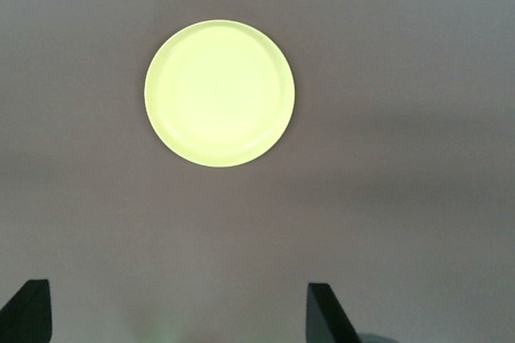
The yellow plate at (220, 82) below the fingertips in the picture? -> no
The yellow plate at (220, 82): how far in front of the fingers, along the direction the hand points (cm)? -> 39.7 centimeters
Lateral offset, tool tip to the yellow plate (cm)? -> right 2.6 centimeters
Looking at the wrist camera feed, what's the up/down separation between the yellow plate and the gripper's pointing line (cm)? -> up 8.1 centimeters
